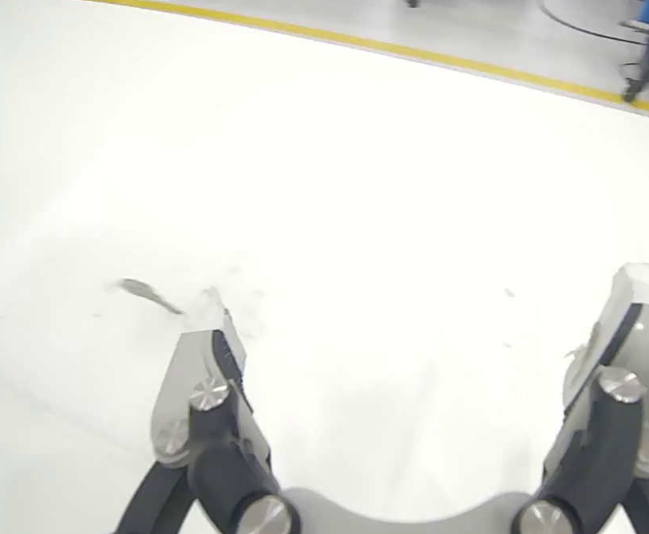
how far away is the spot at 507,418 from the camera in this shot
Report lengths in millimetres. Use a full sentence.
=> The depth of the spot at 507,418 is 199 millimetres.
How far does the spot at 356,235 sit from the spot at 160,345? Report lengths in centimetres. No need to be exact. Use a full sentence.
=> The distance from the spot at 160,345 to the spot at 356,235 is 15 centimetres.
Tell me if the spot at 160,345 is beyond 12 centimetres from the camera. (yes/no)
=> yes
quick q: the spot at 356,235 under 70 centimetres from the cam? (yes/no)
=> yes
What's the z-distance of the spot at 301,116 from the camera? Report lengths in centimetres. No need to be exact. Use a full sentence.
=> The distance between the lens and the spot at 301,116 is 38 centimetres.
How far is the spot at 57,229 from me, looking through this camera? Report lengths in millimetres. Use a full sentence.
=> The spot at 57,229 lies at roughly 321 millimetres from the camera.
